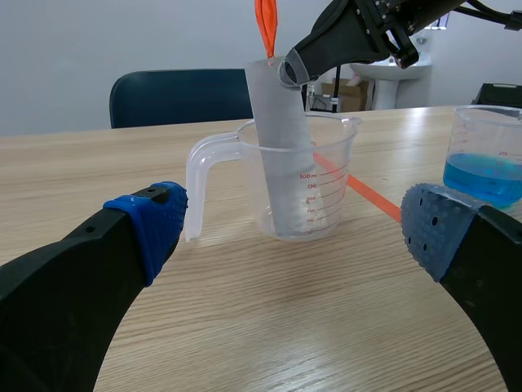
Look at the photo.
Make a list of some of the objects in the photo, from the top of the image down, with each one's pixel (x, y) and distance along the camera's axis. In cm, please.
- white sink: [387, 75]; 222.4 cm
- dark blue chair: [143, 98]; 68.7 cm
- cardboard box: [353, 98]; 257.0 cm
- clear plastic measuring cup: [484, 162]; 30.6 cm
- clear plastic measuring cup: [297, 194]; 23.1 cm
- orange tape strip: [386, 206]; 32.7 cm

